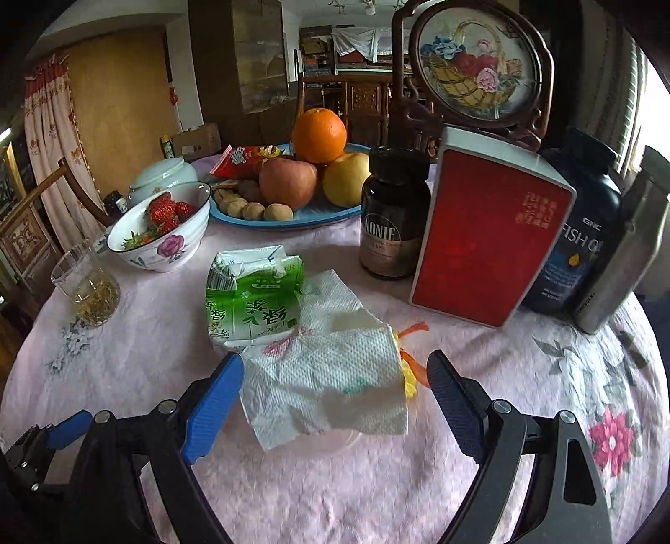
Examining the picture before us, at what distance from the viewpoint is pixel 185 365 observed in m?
0.184

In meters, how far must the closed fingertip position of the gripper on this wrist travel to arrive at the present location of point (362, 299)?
0.105

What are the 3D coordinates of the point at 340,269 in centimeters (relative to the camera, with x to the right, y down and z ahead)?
(0.4, -1.5, 25.6)

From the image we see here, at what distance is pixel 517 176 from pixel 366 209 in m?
0.131

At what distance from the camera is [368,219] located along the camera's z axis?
0.219m

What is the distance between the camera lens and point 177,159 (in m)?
0.339

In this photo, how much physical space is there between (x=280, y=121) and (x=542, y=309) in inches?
99.72

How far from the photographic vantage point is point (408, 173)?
0.181 metres

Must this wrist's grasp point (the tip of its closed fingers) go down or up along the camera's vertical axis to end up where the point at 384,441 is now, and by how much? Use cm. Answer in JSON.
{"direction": "down", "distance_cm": 6.6}

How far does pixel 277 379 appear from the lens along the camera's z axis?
11.8cm

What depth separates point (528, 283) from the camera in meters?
0.158

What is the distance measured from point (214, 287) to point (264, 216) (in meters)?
0.144

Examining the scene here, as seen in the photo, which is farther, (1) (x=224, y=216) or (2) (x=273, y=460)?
(1) (x=224, y=216)

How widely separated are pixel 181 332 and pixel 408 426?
20.7 centimetres

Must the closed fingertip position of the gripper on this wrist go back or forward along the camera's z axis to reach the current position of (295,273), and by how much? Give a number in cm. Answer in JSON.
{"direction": "forward", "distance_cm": 7.5}

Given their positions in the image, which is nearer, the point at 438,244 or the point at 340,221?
the point at 438,244

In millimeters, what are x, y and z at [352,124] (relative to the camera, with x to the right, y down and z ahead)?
(67, -670, 922)

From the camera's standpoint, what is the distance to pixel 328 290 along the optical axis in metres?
0.187

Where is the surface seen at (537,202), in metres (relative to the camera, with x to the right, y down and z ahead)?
(0.124, -0.051, 0.118)

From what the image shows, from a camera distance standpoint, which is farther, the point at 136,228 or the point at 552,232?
the point at 136,228

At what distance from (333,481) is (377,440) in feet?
0.134

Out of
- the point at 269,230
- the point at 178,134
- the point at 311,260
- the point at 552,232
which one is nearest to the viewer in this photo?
the point at 552,232

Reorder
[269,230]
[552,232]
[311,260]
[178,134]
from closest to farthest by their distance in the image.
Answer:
[552,232] → [311,260] → [269,230] → [178,134]

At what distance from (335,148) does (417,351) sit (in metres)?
0.253

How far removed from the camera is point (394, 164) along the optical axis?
18.2 cm

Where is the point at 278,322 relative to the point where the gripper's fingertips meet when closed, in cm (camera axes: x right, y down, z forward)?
(-4.3, -0.9, 5.4)

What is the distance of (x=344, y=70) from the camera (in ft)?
11.088
